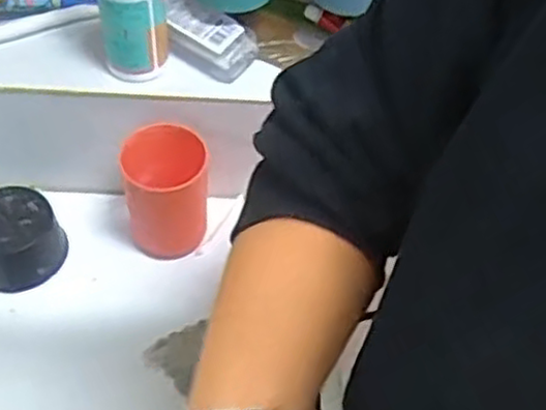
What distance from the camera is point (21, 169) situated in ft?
2.12

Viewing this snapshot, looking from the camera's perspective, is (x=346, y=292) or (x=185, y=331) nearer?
(x=346, y=292)

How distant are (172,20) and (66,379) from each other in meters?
0.31

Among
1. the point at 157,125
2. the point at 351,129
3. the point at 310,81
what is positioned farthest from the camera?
the point at 157,125

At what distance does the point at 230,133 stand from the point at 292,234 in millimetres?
300

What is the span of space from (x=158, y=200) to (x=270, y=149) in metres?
0.25

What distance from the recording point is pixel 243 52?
59.6cm

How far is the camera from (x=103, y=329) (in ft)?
2.03

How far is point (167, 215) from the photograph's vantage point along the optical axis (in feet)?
1.97

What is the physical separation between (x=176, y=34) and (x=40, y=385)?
30.9cm

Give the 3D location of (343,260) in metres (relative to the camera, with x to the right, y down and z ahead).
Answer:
(0.032, 0.025, 0.337)

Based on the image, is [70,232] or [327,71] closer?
[327,71]

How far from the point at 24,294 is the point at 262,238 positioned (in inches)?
13.11

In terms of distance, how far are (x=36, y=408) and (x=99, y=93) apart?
269 millimetres

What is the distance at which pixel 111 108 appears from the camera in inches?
23.32

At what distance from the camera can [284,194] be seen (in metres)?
0.34

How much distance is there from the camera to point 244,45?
0.59 metres

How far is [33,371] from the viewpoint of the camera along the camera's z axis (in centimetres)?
62.3

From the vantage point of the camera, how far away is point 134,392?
0.64 metres

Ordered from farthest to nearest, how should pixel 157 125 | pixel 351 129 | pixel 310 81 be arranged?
pixel 157 125 > pixel 310 81 > pixel 351 129

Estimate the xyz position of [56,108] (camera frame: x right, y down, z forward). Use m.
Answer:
(-0.170, -0.076, 0.593)

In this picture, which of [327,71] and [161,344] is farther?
[161,344]

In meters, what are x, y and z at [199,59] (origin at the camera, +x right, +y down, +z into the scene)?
(-0.058, -0.114, 0.589)
